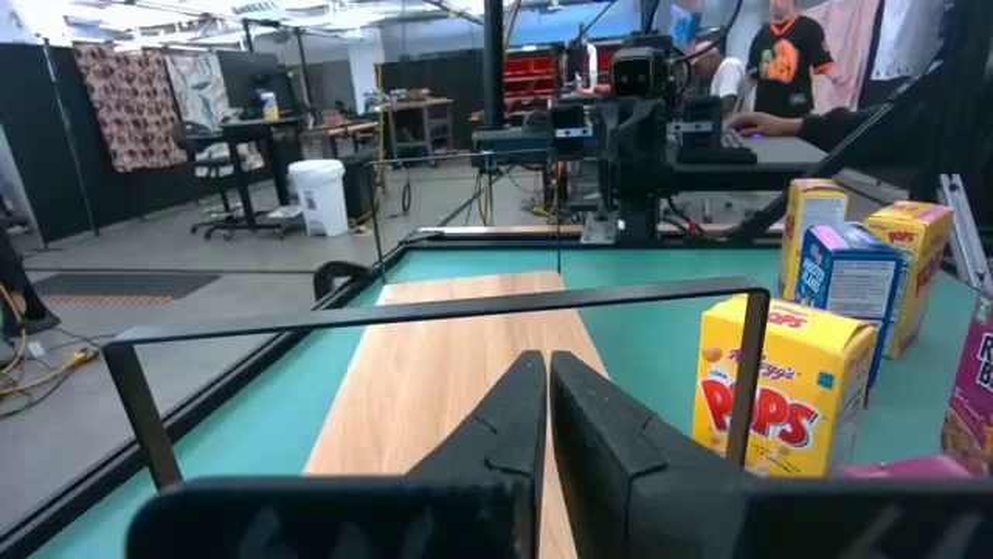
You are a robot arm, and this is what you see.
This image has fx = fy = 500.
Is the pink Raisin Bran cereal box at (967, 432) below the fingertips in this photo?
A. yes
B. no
A
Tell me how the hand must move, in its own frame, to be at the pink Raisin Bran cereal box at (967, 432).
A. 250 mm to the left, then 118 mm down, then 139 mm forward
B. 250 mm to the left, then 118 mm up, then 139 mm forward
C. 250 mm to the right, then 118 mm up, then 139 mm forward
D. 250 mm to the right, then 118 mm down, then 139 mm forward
D
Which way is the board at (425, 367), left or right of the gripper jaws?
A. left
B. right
A
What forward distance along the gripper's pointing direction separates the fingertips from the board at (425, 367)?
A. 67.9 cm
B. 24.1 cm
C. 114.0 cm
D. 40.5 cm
B
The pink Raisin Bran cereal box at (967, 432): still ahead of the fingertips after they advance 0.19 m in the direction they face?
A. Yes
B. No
B
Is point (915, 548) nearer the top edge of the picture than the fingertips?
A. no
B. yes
A
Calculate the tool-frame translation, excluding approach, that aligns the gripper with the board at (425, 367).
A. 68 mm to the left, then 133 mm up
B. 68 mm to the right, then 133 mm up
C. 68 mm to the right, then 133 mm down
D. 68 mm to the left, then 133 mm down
D
